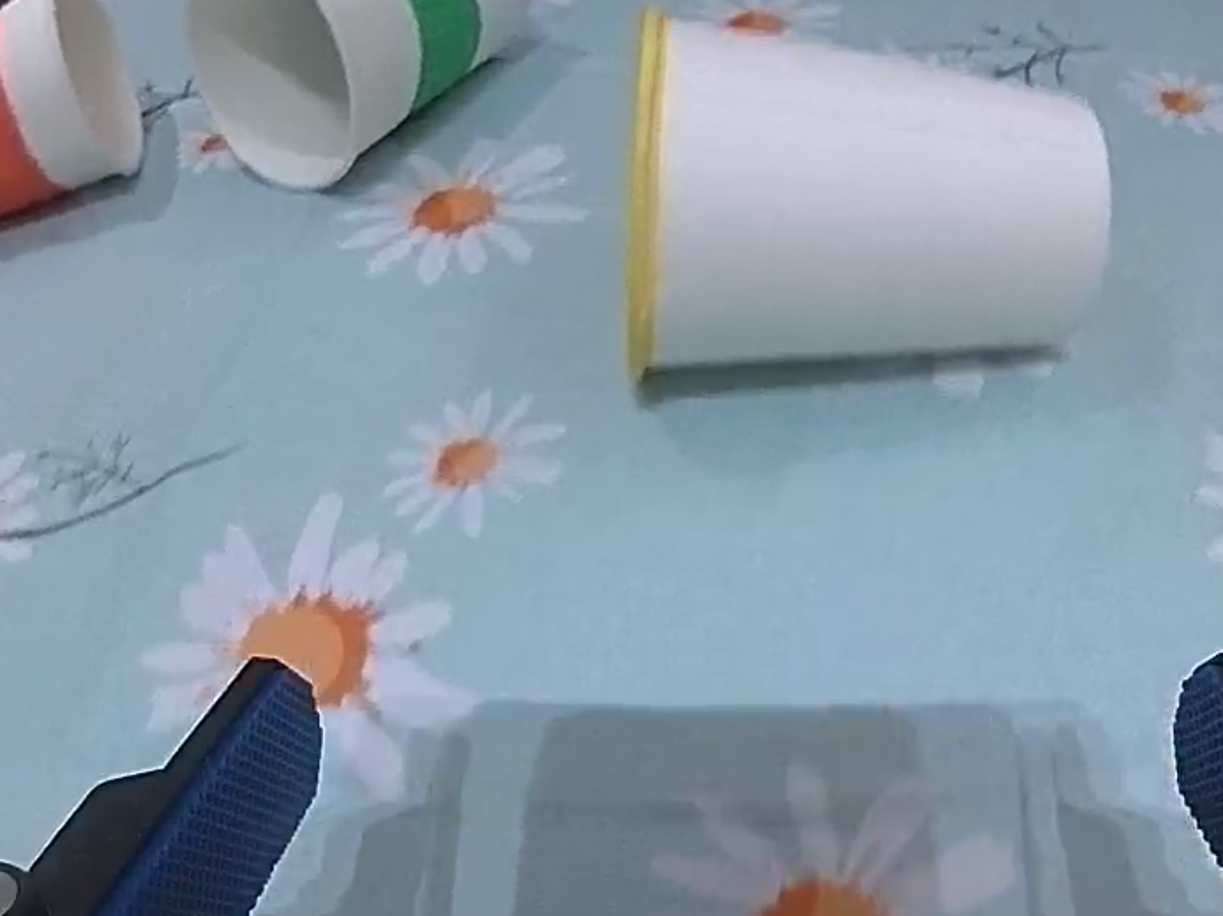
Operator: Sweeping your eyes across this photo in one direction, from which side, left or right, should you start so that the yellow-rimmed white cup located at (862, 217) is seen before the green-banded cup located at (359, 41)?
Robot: right
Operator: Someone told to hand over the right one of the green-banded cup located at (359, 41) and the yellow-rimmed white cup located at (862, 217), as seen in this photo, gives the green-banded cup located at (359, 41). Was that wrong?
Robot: yes
